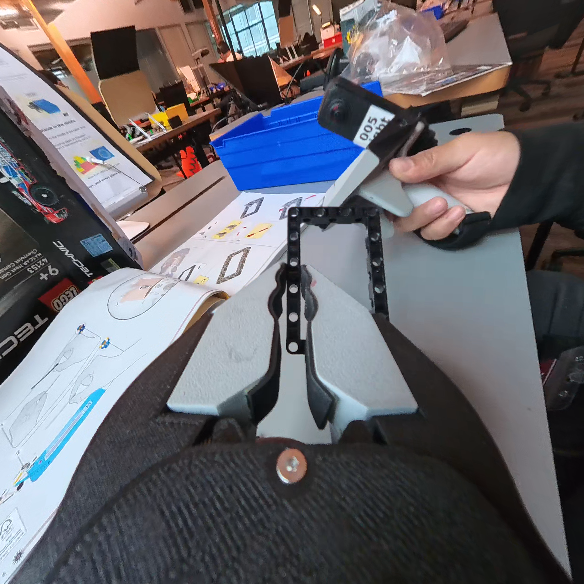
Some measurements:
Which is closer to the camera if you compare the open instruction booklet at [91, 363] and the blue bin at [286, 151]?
open instruction booklet

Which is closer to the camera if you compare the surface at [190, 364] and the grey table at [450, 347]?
surface at [190, 364]

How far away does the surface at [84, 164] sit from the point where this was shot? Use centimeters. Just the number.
44

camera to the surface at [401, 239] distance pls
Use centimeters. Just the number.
28

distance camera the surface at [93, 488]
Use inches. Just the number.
2

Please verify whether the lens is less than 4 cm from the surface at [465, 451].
no

